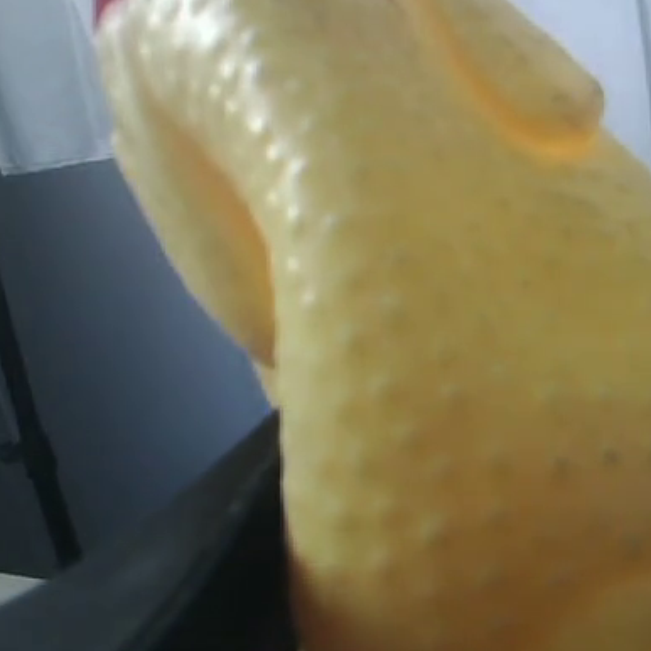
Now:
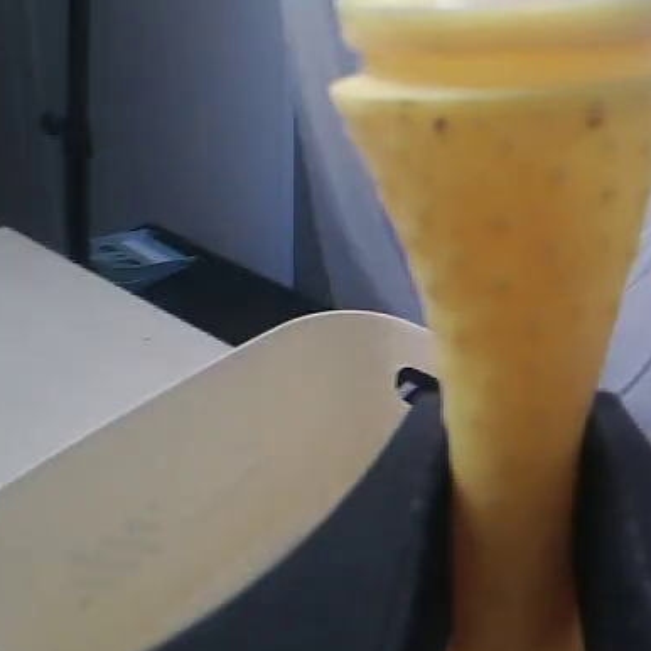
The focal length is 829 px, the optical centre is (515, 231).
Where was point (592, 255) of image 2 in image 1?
moved
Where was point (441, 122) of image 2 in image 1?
moved
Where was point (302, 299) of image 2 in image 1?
hidden
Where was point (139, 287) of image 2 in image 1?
hidden
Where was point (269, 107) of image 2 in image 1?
[228, 359]
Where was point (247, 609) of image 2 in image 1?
on the gripper
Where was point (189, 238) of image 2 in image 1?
hidden
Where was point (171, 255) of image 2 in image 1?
hidden
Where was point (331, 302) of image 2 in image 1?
hidden
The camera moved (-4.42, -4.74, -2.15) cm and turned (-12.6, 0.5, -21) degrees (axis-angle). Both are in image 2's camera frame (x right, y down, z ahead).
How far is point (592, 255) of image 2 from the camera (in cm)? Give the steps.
Match in image 1: it moved, so can't triangulate
Depth ≈ 8.4 cm
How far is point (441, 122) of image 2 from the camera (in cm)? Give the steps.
Match in image 1: it moved, so can't triangulate
Depth ≈ 7.6 cm
